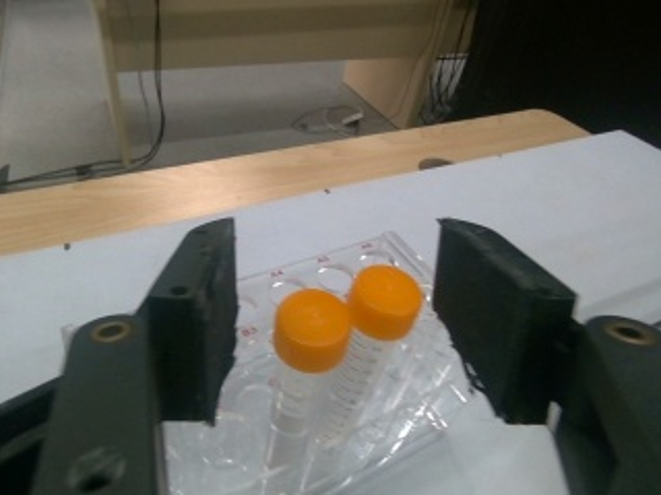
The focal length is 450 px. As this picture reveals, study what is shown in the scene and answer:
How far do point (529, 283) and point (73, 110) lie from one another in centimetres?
209.9

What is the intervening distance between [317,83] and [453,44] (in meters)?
0.761

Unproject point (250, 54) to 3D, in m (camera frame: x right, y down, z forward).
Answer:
(-0.264, -0.639, 1.461)

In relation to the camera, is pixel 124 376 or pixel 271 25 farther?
pixel 271 25

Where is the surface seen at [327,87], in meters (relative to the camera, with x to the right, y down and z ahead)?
(-0.020, -0.816, 2.291)

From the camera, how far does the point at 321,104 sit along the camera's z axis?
6.974 ft

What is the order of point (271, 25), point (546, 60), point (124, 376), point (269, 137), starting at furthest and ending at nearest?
1. point (269, 137)
2. point (271, 25)
3. point (546, 60)
4. point (124, 376)

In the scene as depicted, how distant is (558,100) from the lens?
3.996 ft

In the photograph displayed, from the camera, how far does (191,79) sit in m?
2.145

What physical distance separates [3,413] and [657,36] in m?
1.270

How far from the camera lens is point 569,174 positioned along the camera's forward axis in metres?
0.457

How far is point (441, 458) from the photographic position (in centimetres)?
22.2

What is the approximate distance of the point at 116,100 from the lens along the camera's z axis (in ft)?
4.581

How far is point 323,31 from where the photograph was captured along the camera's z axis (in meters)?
1.541

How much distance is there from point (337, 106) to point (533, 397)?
217.2cm

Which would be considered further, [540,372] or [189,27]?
[189,27]

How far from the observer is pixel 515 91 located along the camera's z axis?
1.334m
